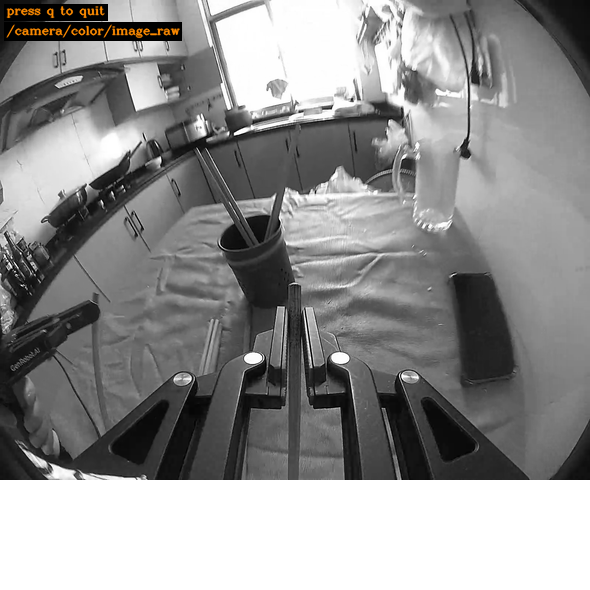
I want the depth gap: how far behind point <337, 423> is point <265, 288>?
10.8 cm
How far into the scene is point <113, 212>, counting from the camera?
87.1 cm
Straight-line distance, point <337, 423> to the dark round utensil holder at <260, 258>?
19.5 cm
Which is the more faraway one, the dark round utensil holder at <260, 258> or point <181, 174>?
point <181, 174>
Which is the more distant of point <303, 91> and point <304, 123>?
point <303, 91>
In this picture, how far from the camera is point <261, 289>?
28.1 cm
